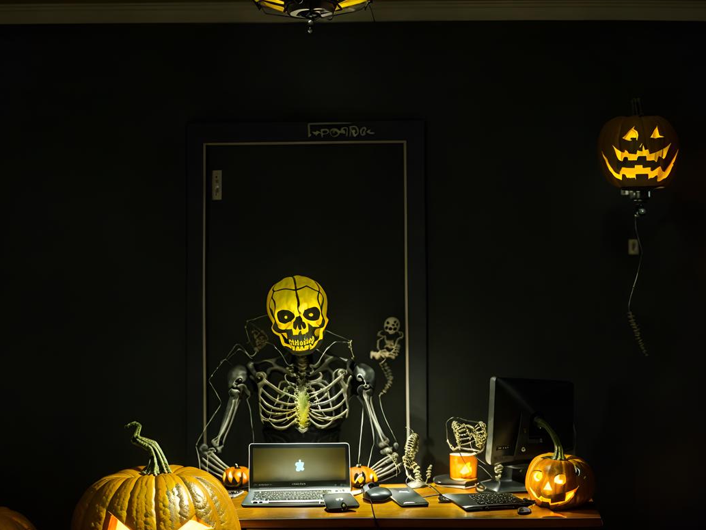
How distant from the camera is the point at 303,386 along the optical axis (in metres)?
3.38

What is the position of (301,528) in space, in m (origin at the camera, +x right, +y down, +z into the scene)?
(-0.18, 0.94, 2.80)

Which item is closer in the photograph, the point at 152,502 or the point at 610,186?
the point at 152,502

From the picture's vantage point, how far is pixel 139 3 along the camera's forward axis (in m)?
3.77

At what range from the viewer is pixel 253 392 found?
11.9ft

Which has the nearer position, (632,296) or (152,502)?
(152,502)

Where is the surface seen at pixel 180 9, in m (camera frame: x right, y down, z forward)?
(-0.85, -1.25, 3.80)

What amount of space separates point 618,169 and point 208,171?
6.24 feet

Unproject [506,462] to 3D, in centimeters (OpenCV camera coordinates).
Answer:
(61, 79, 317)

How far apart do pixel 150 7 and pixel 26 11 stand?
24.2 inches

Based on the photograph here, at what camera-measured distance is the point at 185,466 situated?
3.54 meters

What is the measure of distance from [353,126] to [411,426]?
145 centimetres

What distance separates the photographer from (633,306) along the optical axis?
12.3ft

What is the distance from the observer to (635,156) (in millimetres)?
3474

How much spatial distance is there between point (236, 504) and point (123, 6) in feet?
7.92

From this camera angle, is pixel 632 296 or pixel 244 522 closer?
pixel 244 522

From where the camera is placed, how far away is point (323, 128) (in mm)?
3759

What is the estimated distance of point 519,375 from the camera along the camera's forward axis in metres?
3.74

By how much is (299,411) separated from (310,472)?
279mm

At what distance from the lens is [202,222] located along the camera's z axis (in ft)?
12.2

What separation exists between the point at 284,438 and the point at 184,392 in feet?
2.00
